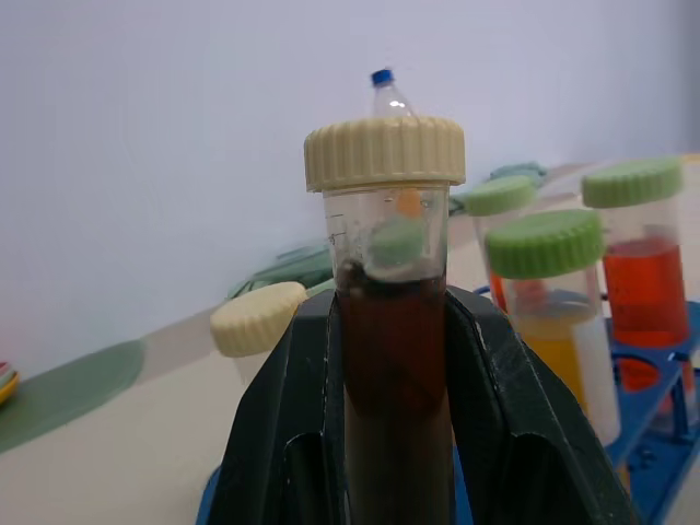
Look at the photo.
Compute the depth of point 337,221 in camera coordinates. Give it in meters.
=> 0.085 meters
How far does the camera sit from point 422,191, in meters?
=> 0.080 meters
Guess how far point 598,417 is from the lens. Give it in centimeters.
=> 14.0 centimeters
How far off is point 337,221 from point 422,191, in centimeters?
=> 1.7 centimeters
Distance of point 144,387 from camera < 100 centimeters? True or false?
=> true
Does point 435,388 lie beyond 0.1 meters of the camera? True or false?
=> false
